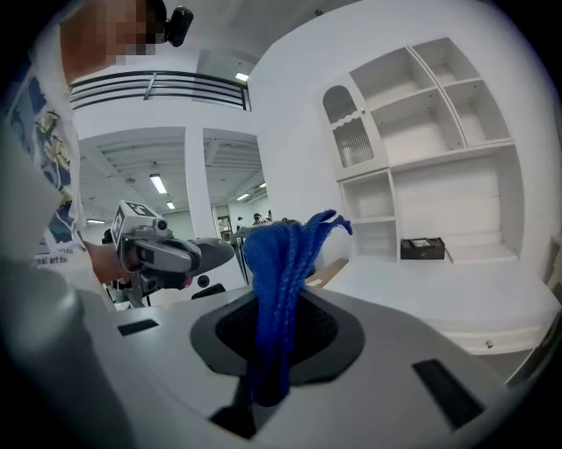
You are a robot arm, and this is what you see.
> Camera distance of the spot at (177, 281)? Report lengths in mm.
178 millimetres.
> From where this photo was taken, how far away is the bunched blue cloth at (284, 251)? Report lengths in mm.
100 millimetres.
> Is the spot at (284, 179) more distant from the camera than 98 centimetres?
Yes.
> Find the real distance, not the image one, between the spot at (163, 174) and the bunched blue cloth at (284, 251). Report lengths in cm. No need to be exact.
336 centimetres.
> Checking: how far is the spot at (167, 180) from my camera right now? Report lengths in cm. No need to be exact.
245 centimetres.
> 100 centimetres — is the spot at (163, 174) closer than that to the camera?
No.
